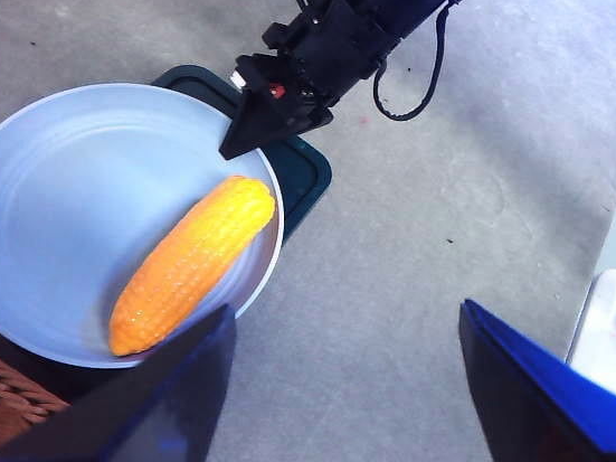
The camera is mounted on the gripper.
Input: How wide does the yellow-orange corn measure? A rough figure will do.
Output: Approximately 4 cm.
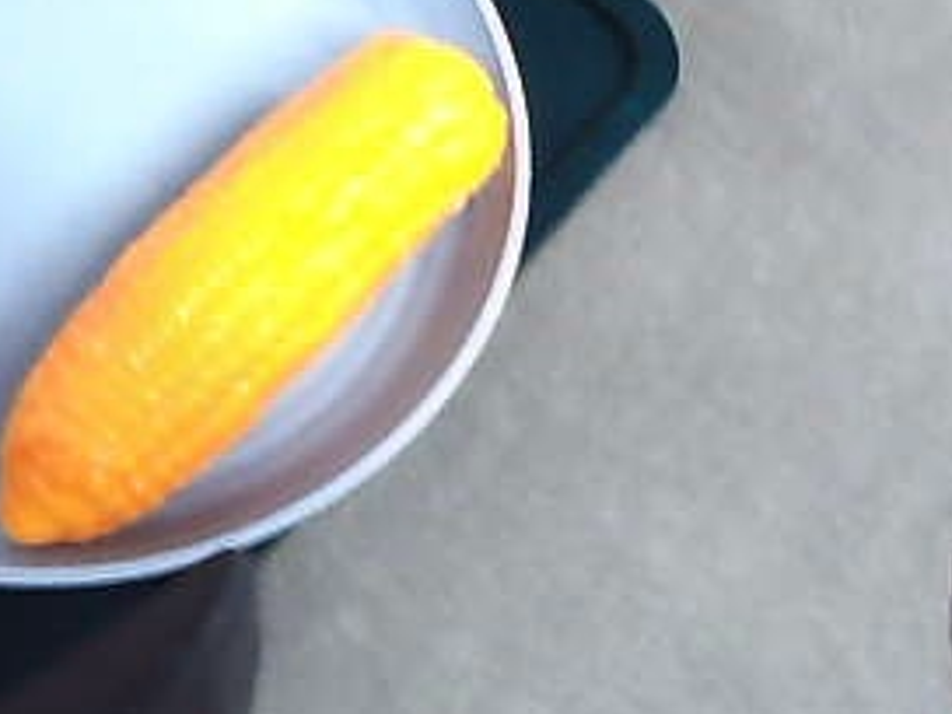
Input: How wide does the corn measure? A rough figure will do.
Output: Approximately 4 cm.
